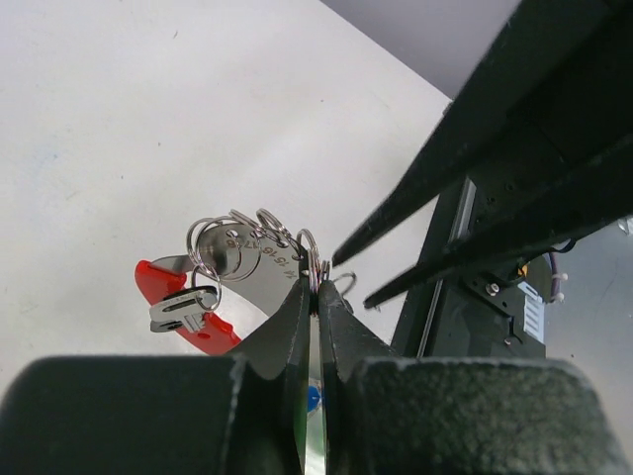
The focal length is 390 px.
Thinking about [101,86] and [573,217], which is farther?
[101,86]

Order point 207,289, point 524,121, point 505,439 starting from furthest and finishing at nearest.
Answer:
1. point 207,289
2. point 524,121
3. point 505,439

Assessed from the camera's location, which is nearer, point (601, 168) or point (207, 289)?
point (601, 168)

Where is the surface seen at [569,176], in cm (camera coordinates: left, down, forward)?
(-7.6, -2.0, 11.6)

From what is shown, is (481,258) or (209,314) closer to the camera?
(481,258)

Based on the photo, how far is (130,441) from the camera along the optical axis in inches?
1.17

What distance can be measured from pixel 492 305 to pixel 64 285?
0.38 meters

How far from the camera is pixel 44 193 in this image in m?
0.27

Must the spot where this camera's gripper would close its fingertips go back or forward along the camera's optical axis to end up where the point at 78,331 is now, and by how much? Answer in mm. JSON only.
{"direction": "forward", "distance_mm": 84}

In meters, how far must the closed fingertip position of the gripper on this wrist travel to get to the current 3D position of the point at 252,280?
0.03

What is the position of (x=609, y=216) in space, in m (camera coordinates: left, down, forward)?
(-0.085, -0.008, 0.112)

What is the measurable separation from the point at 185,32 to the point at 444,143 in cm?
39.6

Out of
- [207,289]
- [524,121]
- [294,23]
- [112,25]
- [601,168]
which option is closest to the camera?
[601,168]

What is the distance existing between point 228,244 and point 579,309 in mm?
484

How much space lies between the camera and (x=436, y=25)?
1.993 feet

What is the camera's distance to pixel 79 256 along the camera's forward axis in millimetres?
255

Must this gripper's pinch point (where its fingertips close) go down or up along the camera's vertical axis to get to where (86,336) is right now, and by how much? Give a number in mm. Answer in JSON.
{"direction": "down", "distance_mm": 39}

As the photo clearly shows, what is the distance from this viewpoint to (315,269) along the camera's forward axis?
0.15 metres

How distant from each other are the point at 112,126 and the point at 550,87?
31.7 cm

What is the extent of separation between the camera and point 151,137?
1.083 ft

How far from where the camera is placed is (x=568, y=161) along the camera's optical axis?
0.422 ft

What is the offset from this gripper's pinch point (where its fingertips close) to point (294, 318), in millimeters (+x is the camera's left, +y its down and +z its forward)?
(5, 3, -45)

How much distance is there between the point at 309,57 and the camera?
500mm

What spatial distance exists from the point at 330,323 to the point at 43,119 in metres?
0.31

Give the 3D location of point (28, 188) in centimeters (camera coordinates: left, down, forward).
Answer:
(19.9, -3.8, 26.3)

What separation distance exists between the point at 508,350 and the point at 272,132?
12.64 inches

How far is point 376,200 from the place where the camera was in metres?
0.41
